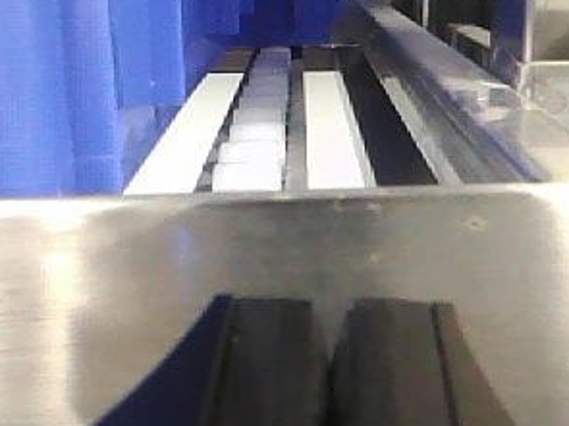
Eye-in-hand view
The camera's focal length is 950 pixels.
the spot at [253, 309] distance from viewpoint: 4 in.
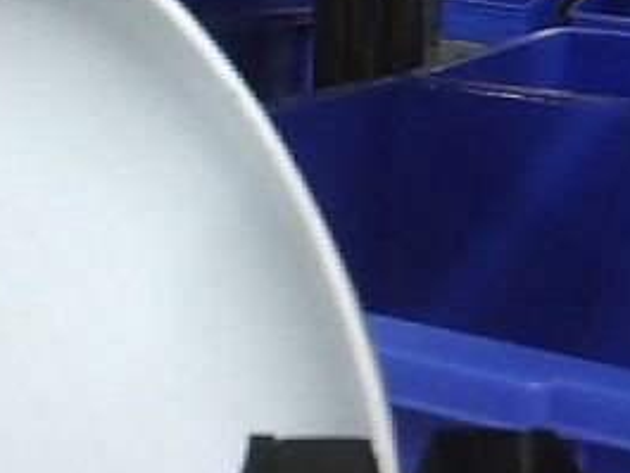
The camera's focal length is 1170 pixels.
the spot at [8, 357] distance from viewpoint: 6 in.
